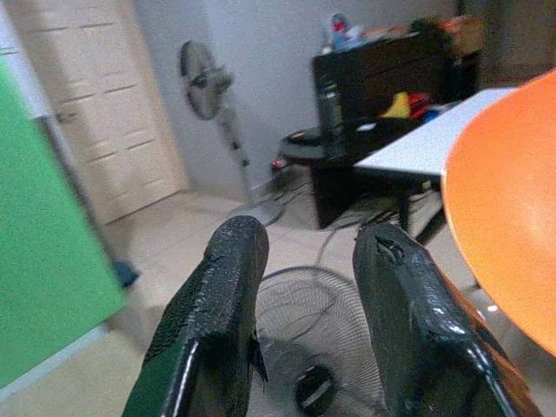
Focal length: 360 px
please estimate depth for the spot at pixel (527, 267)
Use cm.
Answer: 19.5 cm
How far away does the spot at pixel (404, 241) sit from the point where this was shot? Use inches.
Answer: 3.0 in
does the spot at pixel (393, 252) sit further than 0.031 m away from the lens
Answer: yes
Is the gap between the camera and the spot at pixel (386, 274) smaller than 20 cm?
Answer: yes
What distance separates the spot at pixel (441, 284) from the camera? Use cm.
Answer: 6.5 cm
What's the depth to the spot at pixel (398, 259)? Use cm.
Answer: 7.2 cm
